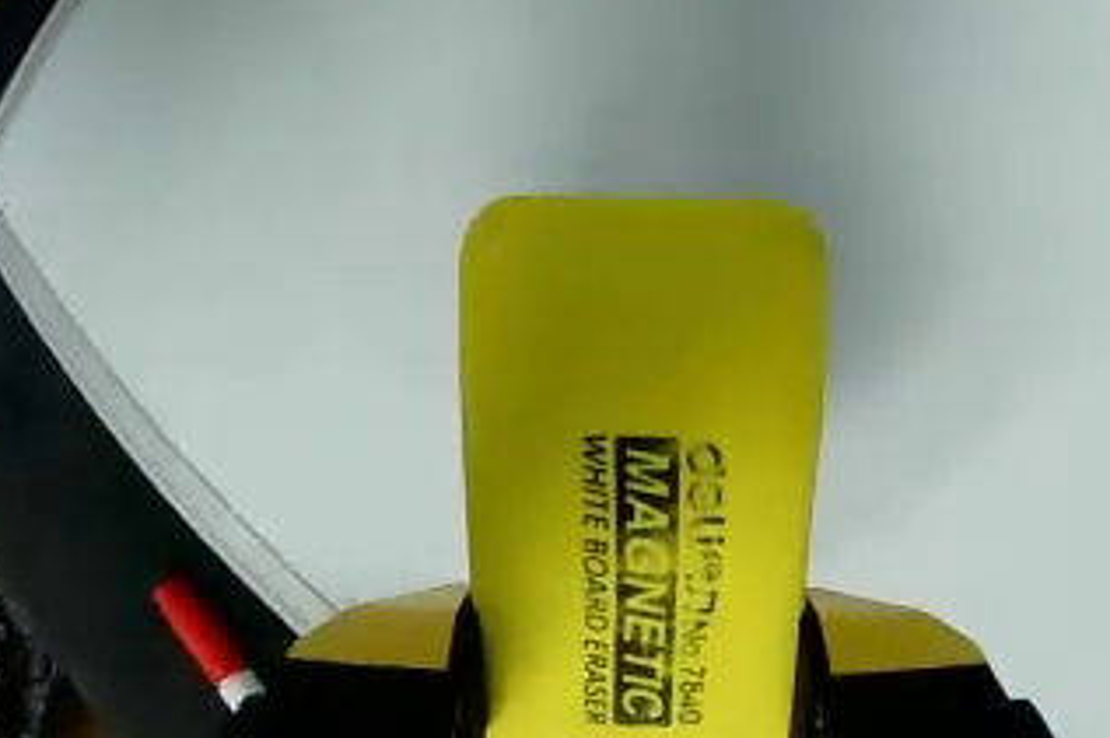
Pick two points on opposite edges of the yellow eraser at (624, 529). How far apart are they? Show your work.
Physical size: about 4.6 cm
Endpoints: (470, 529), (807, 529)
Apparent size = 807 - 470 = 337 px
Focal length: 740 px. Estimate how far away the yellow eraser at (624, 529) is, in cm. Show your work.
Distance = focal length * physical size / apparent size = 740 * 4.6 / 337 = 10.1 cm
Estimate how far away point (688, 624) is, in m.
0.094
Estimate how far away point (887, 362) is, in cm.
17.8
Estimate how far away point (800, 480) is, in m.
0.095
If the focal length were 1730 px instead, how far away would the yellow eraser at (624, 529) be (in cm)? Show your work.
Distance = focal length * physical size / apparent size = 1730 * 4.6 / 337 = 23.6 cm
